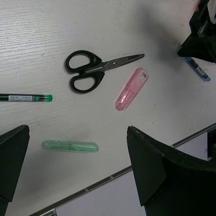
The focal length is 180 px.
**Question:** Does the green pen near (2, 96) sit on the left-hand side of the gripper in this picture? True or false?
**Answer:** True.

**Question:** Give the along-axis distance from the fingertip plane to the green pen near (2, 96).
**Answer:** Roughly 74 mm.

